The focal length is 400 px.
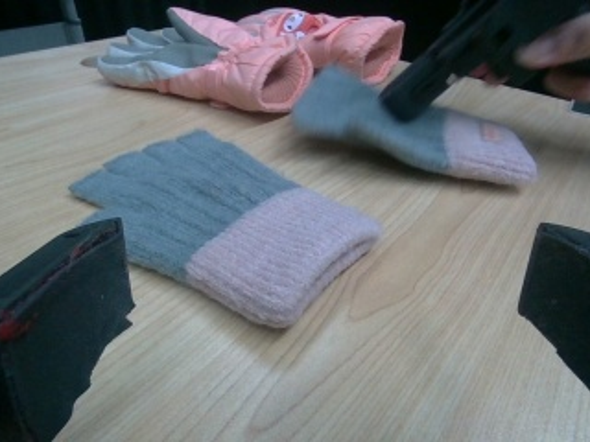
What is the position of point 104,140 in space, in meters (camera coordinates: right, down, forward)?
(-0.134, -0.056, 0.277)

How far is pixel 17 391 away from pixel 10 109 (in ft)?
1.10

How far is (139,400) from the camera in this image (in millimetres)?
131

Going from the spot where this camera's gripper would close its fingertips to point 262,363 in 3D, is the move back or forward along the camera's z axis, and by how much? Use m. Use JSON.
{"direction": "forward", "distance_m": 0.031}

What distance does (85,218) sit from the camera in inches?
8.14

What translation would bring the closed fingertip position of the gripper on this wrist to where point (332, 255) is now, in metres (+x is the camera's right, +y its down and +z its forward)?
(0.008, 0.007, 0.058)

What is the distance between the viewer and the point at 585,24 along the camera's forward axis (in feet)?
0.71

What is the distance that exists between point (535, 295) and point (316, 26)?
39.4 cm

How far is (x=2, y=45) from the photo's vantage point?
45.21 inches

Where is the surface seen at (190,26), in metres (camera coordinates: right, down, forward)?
(-0.095, -0.177, 0.360)

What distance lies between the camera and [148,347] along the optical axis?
0.484ft

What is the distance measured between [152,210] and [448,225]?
0.16 meters

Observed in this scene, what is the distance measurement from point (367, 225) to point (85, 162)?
7.21 inches

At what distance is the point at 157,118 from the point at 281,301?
0.721 feet

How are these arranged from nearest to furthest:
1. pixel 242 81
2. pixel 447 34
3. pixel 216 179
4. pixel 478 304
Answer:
1. pixel 478 304
2. pixel 216 179
3. pixel 447 34
4. pixel 242 81

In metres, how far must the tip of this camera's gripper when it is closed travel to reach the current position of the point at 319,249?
0.06

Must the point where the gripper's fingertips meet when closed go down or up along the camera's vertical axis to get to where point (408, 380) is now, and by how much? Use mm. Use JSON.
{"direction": "down", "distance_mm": 49}

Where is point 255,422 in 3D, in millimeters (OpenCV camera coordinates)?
(-13, 65, 127)

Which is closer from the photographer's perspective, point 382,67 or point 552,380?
point 552,380

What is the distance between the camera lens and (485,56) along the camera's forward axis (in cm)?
22.8

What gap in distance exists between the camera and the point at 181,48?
13.62 inches

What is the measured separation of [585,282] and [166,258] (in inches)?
5.86

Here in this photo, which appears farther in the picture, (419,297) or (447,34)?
(447,34)

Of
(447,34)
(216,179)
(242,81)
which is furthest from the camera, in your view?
(242,81)

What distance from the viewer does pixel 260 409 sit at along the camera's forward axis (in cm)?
13.1

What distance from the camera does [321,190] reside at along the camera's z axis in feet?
0.79
